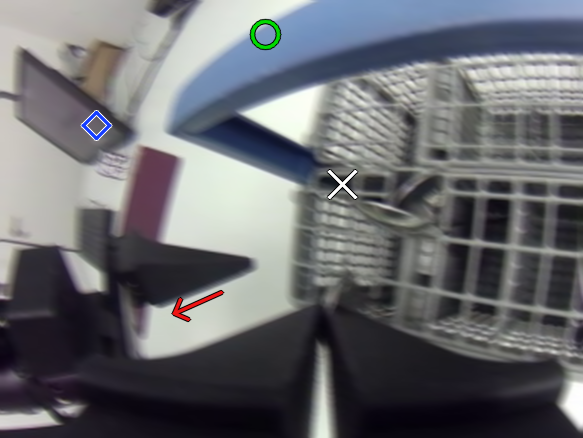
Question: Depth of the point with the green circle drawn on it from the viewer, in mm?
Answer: 64 mm.

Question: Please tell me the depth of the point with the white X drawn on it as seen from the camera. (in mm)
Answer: 175 mm.

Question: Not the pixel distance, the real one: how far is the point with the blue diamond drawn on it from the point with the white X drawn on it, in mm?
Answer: 821 mm.

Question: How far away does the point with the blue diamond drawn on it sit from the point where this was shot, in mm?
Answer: 763 mm.

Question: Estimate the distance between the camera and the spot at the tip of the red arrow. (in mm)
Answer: 511 mm.

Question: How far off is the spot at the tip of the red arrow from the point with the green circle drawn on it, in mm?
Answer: 517 mm.

